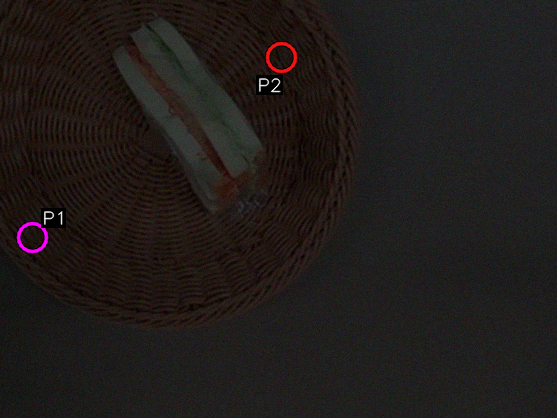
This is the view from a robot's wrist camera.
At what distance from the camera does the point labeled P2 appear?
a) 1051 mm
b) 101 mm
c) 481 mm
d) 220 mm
c
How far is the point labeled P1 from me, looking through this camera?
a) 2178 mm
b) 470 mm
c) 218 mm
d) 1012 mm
b
